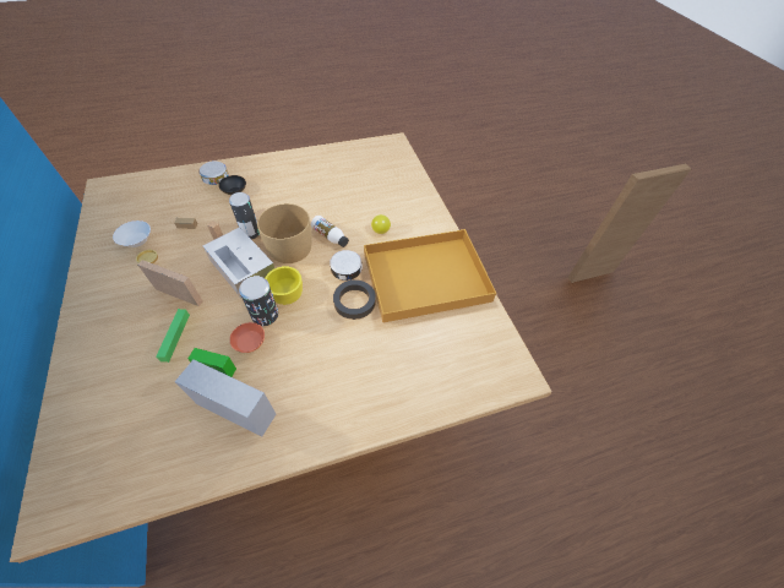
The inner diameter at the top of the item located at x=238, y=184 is 3.2 inches.
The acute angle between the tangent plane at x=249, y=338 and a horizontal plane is 1 deg.
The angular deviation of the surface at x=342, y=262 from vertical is 90 deg.
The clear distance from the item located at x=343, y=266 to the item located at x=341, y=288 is 0.6 inches.
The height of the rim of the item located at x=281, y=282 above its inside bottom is 1.6 inches.
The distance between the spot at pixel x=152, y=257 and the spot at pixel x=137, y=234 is 4.4 inches.
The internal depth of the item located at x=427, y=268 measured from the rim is 1.5 inches.
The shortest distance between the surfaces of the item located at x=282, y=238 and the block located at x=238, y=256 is 0.8 inches.
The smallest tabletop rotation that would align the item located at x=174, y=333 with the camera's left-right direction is 86 deg.
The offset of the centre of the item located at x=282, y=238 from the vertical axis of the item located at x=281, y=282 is 6.2 inches.
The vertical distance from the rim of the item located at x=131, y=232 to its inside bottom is 1.1 inches.
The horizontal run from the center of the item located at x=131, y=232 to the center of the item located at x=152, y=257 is 3.5 inches.
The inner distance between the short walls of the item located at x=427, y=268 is 11.5 inches.
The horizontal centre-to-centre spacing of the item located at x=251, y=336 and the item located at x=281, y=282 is 6.5 inches.
